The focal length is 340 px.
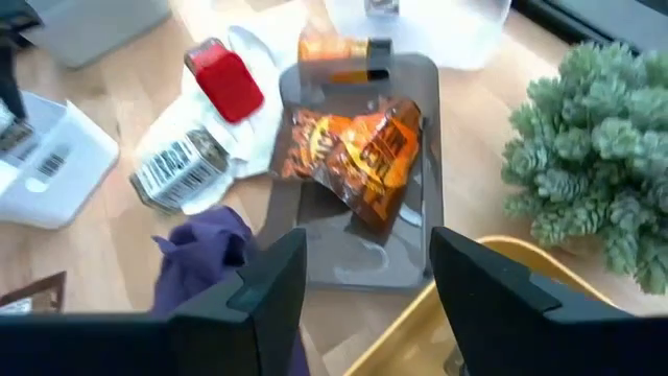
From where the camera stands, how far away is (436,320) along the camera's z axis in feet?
0.898

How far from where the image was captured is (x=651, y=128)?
0.172 metres

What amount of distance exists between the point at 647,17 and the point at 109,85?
66.5 centimetres

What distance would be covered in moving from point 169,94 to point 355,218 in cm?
31.2

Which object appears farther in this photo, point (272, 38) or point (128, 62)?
point (128, 62)

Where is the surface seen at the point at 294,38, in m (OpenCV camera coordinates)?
(-0.041, -0.158, 0.357)

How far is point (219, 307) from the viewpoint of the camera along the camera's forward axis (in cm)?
5.9

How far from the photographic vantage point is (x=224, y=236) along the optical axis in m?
0.233

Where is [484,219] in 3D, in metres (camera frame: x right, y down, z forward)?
(0.135, 0.029, 0.303)

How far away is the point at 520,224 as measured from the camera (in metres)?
0.296

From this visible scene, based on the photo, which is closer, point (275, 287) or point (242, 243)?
point (275, 287)

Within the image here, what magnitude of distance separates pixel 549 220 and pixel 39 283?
0.485 meters

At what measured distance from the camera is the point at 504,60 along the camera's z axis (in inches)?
14.60

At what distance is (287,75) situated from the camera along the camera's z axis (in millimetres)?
324

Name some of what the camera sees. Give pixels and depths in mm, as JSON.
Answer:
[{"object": "white cloth", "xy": [256, 124], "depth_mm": 356}, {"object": "jar", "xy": [179, 171], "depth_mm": 334}]

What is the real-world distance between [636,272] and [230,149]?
0.337m

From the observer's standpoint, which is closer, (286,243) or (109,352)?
(109,352)

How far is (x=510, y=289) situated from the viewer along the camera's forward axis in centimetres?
6.6
